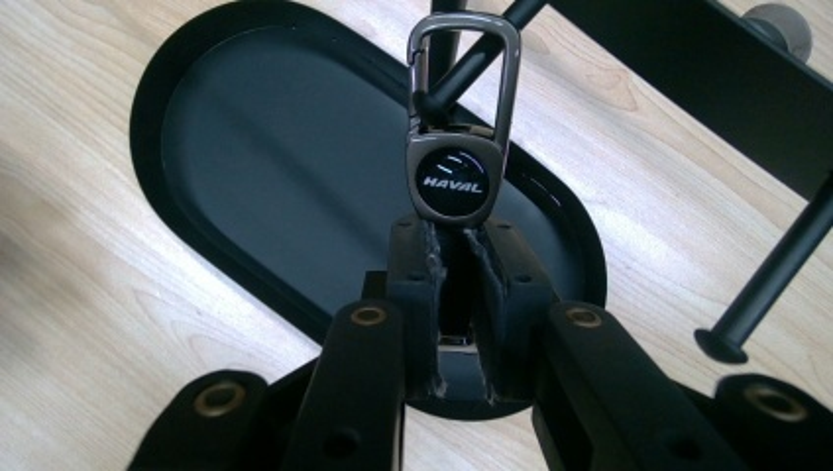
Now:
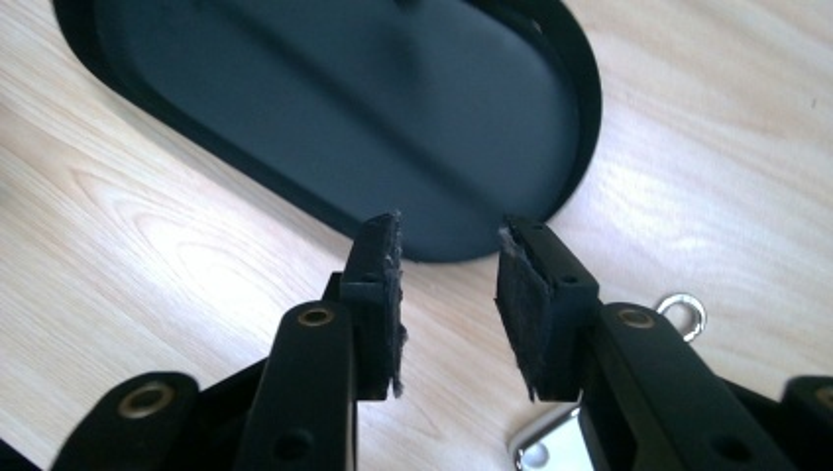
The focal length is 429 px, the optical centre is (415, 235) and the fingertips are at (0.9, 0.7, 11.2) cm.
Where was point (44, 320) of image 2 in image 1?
[103, 423]
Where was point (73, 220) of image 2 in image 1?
[134, 336]
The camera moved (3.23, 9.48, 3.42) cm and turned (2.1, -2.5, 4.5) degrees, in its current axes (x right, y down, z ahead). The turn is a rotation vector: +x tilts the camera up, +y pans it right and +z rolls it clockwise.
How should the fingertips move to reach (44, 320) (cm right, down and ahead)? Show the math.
Match in image 1: (103, 423)
Lens distortion: small
With the camera's turn undone = (103, 423) rotated by (-2.1, 2.5, -4.5) degrees = (142, 459)
Shift in y = 459 − 320 = 139 px
Pixels from centre = 459 − 235 = 224 px
Depth = (focal length × move down − pixels from centre × move ahead) ÷ shift = (429 × 9.48 − 224 × 3.42) ÷ 139 = (4066.92 − 766.08) ÷ 139 = 3300.84 ÷ 139 = 23.7 cm
Right of the camera ≈ -20.8 cm
Down from the camera ≈ 4.8 cm
From the fingertips = (right, down, depth) − fingertips = (-20.8, 4.8, 23.7) − (0.9, 0.7, 11.2) = (-21.7, 4.1, 12.5) cm
Would closing now pinch that exact spot? no
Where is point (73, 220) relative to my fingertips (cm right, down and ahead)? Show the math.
Match in image 1: (134, 336)
Lens distortion: small
With the camera's turn undone = (134, 336) rotated by (-2.1, 2.5, -4.5) degrees = (166, 371)
Shift in y = 371 − 220 = 151 px
Pixels from centre = 371 − 235 = 136 px
Depth = (focal length × move down − pixels from centre × move ahead) ÷ shift = (429 × 9.48 − 136 × 3.42) ÷ 151 = (4066.92 − 465.12) ÷ 151 = 3601.8 ÷ 151 = 23.9 cm
Right of the camera ≈ -19.3 cm
Down from the camera ≈ -0.8 cm
From the fingertips = (right, down, depth) − fingertips = (-19.3, -0.8, 23.9) − (0.9, 0.7, 11.2) = (-20.2, -1.5, 12.7) cm
Would closing now pinch that exact spot? no
